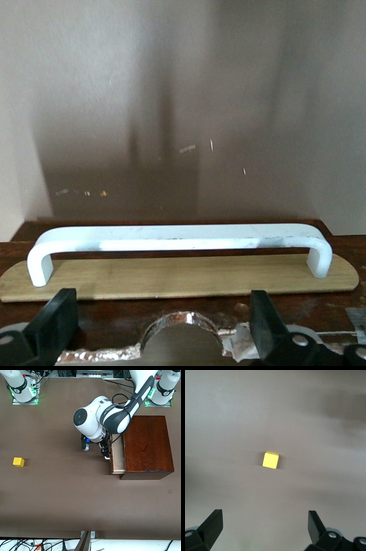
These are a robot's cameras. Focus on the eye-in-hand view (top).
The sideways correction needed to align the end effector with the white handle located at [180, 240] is 0.9 cm right.
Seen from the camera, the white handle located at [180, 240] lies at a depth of 16.3 cm.
